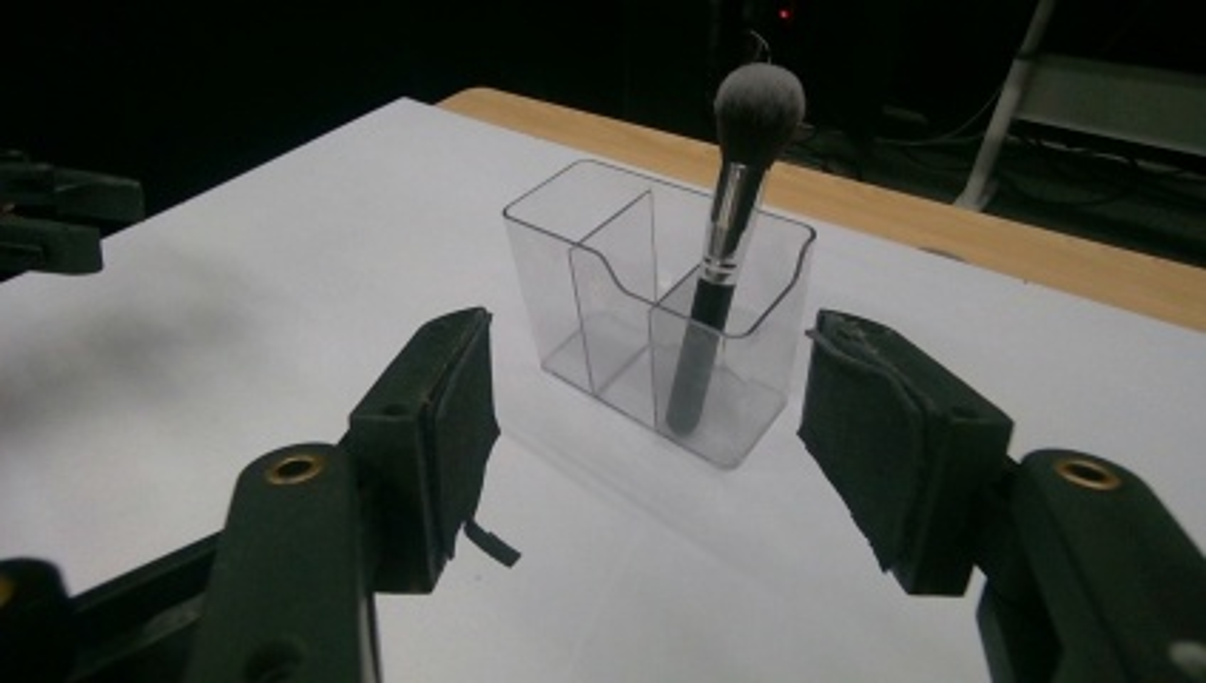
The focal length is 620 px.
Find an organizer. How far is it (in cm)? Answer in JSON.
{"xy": [610, 226], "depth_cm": 27.8}
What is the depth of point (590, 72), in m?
1.320
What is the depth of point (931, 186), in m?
1.761
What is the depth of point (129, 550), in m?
0.288
